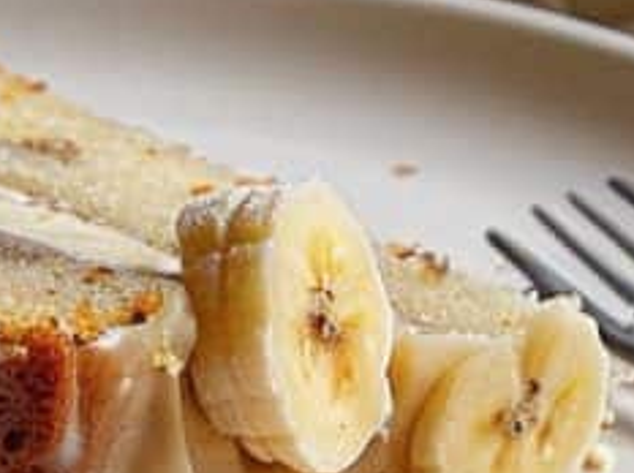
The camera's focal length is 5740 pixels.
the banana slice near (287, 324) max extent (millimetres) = 26
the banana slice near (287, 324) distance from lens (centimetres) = 50.2
